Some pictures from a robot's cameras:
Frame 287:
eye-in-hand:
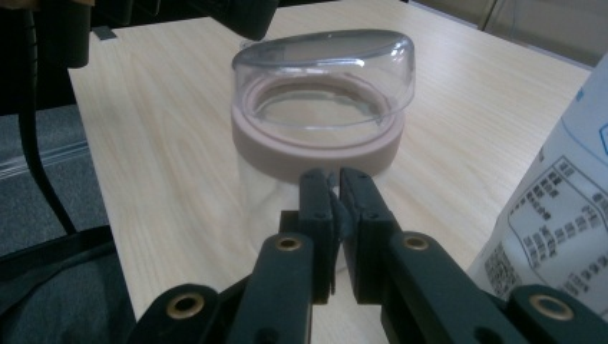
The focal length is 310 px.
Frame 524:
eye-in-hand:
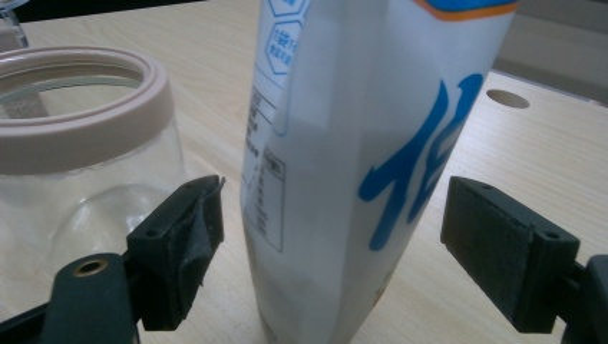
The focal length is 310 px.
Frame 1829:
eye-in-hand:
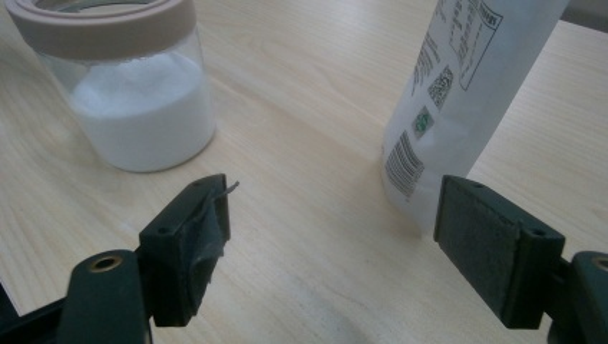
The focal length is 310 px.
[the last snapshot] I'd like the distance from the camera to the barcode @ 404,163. about 164 mm
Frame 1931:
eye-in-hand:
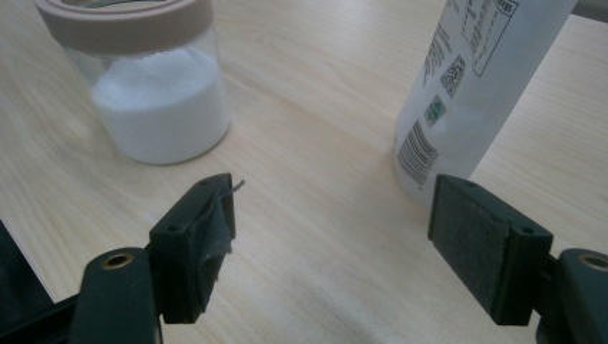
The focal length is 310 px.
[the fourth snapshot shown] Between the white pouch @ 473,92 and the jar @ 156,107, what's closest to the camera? the white pouch
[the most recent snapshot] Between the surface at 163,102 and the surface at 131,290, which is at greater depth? the surface at 163,102
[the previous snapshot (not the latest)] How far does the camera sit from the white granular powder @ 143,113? about 165 mm
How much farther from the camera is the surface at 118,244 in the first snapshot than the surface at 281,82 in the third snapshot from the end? 116 mm
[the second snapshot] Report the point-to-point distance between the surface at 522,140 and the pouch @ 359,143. about 320 mm
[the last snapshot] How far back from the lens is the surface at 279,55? about 305 mm
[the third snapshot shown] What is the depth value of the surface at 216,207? about 83 mm
